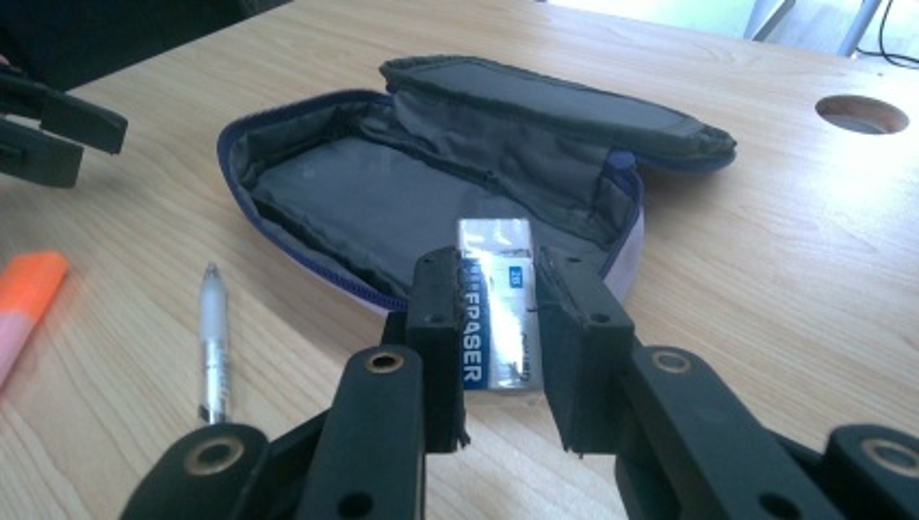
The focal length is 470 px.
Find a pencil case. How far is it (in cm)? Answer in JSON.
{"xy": [358, 167], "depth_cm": 28.6}
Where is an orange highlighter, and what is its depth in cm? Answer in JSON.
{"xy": [33, 276], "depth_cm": 23.3}
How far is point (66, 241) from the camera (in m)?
0.273
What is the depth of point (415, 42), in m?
0.434
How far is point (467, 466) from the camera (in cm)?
17.0
